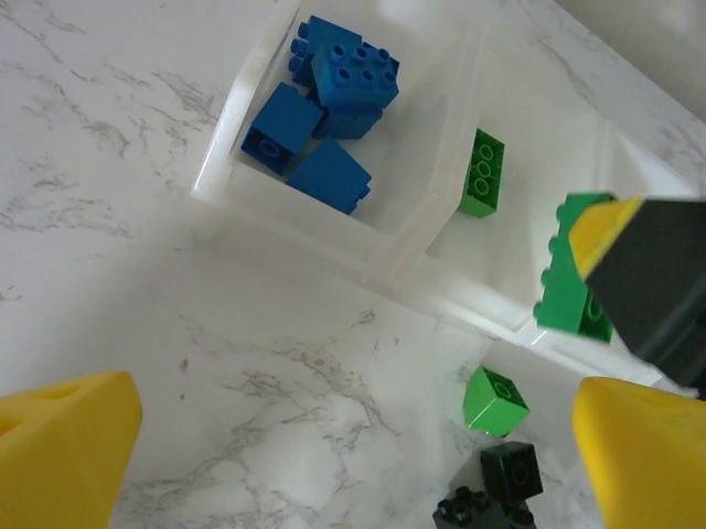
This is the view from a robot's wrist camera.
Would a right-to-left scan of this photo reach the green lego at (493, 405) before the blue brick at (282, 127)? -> yes
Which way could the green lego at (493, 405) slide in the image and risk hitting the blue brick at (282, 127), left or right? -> left
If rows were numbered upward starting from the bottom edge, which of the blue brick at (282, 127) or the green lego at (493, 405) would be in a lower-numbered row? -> the green lego
